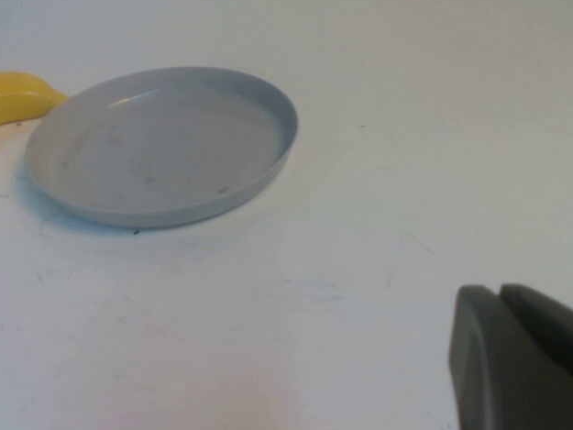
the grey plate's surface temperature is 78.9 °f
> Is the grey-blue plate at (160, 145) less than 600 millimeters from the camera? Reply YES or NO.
YES
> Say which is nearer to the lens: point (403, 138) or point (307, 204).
point (307, 204)
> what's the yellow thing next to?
It's next to the grey plate, at its left side.
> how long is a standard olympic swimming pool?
An olympic swimming pool is 50 metres long.
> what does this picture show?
It shows a round grey plate on a white surface, with part of a yellow object at the left edge and dark gripper fingers in the bottom right corner.
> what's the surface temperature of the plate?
78.9 °f
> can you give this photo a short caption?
An empty grey plate on a scuffed white table with a bit of something yellow beside it.
